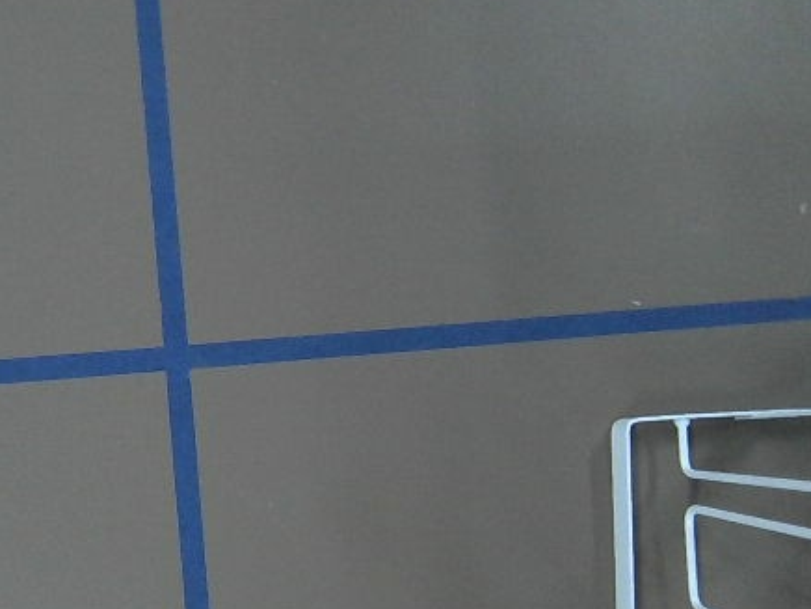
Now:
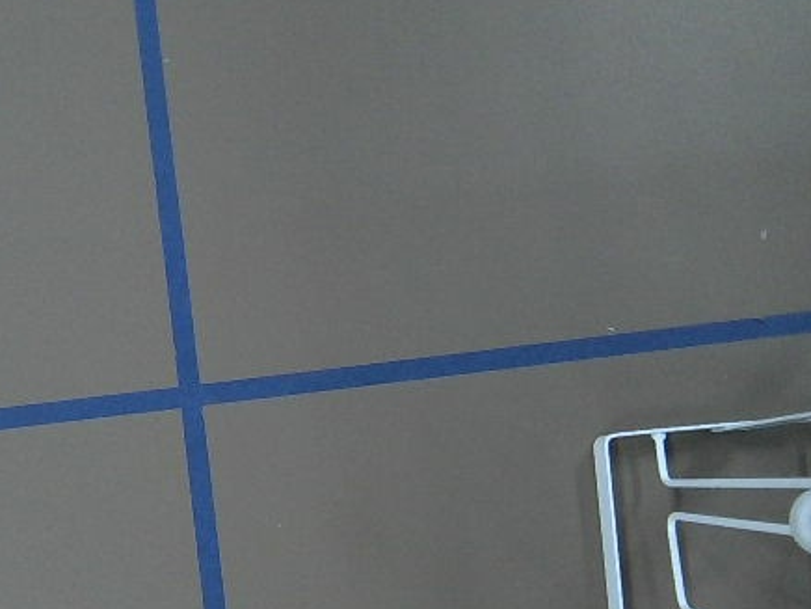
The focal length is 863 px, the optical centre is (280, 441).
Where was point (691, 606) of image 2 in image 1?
[702, 603]
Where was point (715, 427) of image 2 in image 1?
[739, 415]
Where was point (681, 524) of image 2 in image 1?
[699, 518]
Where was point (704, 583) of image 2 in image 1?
[716, 580]
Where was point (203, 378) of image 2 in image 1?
[191, 338]
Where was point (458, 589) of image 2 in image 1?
[460, 579]
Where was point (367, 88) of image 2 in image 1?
[386, 18]
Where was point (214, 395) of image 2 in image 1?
[203, 358]
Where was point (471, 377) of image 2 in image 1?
[485, 350]
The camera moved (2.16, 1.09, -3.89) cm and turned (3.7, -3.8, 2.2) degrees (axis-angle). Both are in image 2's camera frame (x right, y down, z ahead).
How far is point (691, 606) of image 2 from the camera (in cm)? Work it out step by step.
In image 1: (702, 603)
Lens distortion: small
Corrected for the turn = (702, 603) rotated by (-3.7, 3.8, -2.2) degrees = (789, 650)
Parallax in x = 789 - 691 = 98 px
Pixels from centre = 789 - 280 = 509 px
Depth = (focal length × move right - pixels from centre × move ahead) / parallax = (863 × 2.16 - 509 × (-3.89)) / 98 = (1864.08 - (-1980.01)) / 98 = 3844.09 / 98 = 39.2 cm
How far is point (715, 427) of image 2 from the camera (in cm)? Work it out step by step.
In image 1: (739, 415)
Lens distortion: small
Corrected for the turn = (739, 415) rotated by (-3.7, 3.8, -2.2) degrees = (815, 451)
Parallax in x = 815 - 715 = 100 px
Pixels from centre = 815 - 280 = 535 px
Depth = (focal length × move right - pixels from centre × move ahead) / parallax = (863 × 2.16 - 535 × (-3.89)) / 100 = (1864.08 - (-2081.15)) / 100 = 3945.23 / 100 = 39.5 cm
